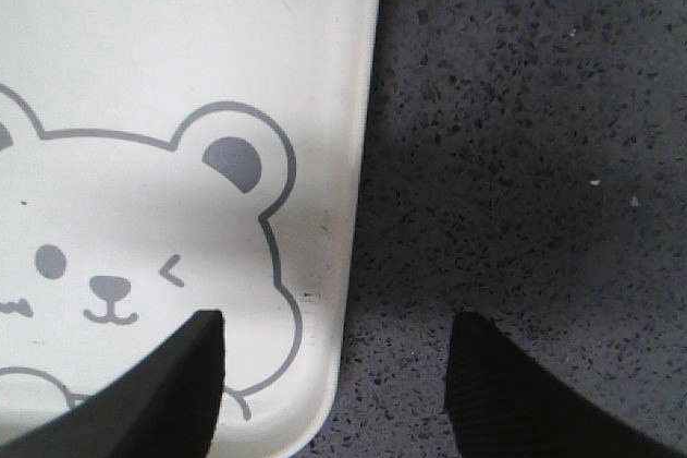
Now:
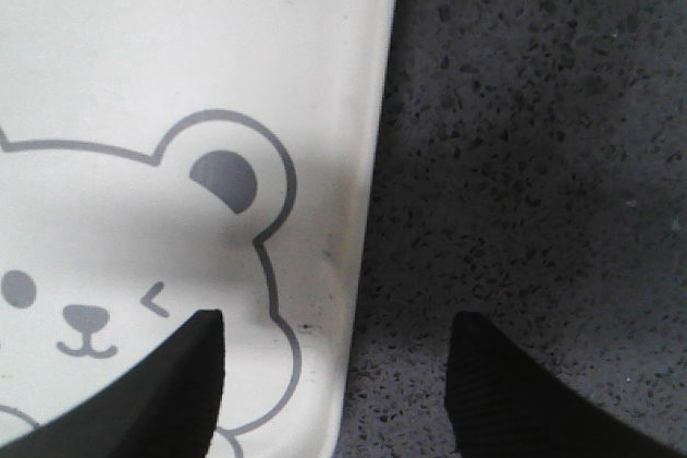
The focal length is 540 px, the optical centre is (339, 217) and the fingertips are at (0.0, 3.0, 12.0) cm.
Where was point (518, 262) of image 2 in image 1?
[495, 236]
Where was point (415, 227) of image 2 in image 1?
[402, 205]
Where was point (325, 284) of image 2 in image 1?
[323, 256]
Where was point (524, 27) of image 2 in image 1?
[492, 28]
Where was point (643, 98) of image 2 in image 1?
[600, 89]
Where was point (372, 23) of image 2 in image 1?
[360, 25]
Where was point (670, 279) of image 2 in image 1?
[632, 251]
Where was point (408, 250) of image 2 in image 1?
[397, 226]
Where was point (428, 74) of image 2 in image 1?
[410, 70]
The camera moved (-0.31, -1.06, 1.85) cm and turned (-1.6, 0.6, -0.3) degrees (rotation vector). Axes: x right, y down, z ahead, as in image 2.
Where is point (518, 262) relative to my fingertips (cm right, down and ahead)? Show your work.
In image 1: (495, 236)
Lens distortion: small
Without the rotation = (495, 236) rotated by (1.6, -0.6, 0.3) degrees = (489, 222)
Disparity in y = 222 - 262 = -40 px
Pixels from centre = 222 - 217 = 5 px
Depth = (focal length · move down - pixels from centre · move ahead) / disparity = (540 · (-1.06) - 5 · 1.85) / (-40) = (-572.4 - 9.25) / (-40) = -581.65 / (-40) = 14.5 cm
Right of the camera = (x - centre x) · depth / focal length = (518 - 339) · 14.5 / 540 = 4.8 cm
Down from the camera = (y - centre y) · depth / focal length = (262 - 217) · 14.5 / 540 = 1.2 cm
Offset = (right, down, depth) - fingertips = (4.8, 1.2, 14.5) - (0.0, 3.0, 12.0) = (4.8, -1.8, 2.5) cm
Would the fingertips close on that exact spot? no
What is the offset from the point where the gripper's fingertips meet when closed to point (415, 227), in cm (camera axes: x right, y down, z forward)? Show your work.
In image 1: (402, 205)
Lens distortion: small
Without the rotation = (402, 205) rotated by (1.6, -0.6, 0.3) degrees = (396, 190)
Disparity in y = 190 - 227 = -37 px
Pixels from centre = 190 - 217 = -27 px
Depth = (focal length · move down - pixels from centre · move ahead) / disparity = (540 · (-1.06) - (-27) · 1.85) / (-37) = (-572.4 - (-49.95)) / (-37) = -522.45 / (-37) = 14.1 cm
Right of the camera = (x - centre x) · depth / focal length = (415 - 339) · 14.1 / 540 = 2.0 cm
Down from the camera = (y - centre y) · depth / focal length = (227 - 217) · 14.1 / 540 = 0.3 cm
Offset = (right, down, depth) - fingertips = (2.0, 0.3, 14.1) - (0.0, 3.0, 12.0) = (2.0, -2.7, 2.1) cm
Would the fingertips close on that exact spot? no
